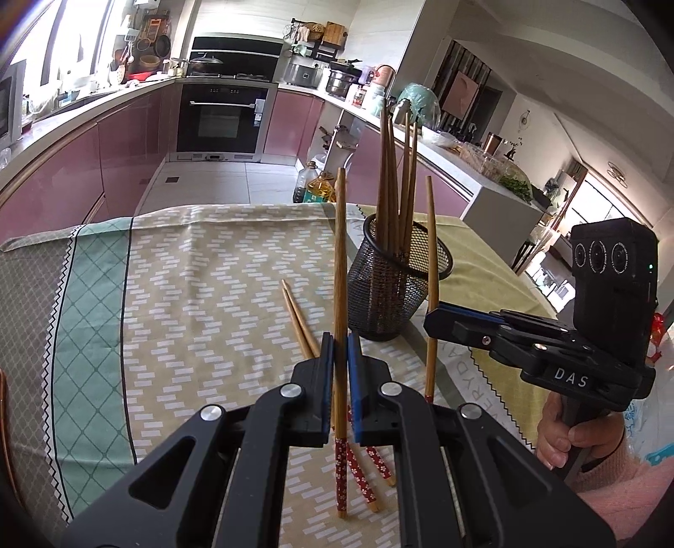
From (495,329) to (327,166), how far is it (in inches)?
71.58

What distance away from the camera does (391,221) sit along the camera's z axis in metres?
0.241

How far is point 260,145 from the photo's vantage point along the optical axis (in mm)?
2097

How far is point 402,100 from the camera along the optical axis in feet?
3.845

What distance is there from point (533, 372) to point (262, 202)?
185.6 cm

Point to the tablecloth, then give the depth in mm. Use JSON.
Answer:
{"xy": [202, 295], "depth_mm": 226}

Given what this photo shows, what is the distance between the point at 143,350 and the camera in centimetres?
16.4

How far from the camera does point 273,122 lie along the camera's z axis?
6.506ft

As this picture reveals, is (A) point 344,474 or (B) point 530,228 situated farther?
(B) point 530,228

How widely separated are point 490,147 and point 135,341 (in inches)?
59.18

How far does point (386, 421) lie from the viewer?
2.69 inches

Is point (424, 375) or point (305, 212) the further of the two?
point (305, 212)

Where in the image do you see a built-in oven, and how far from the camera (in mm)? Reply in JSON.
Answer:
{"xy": [223, 120], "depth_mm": 1787}

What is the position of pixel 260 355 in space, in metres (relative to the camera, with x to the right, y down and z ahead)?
(-0.066, 0.070, 0.205)

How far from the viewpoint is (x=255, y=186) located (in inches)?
74.10

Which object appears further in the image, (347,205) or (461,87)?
(461,87)

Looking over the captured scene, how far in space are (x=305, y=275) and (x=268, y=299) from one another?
57 mm

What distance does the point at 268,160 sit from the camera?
2.234 meters

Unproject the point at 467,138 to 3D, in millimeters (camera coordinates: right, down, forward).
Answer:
(1431, -1501, 2347)
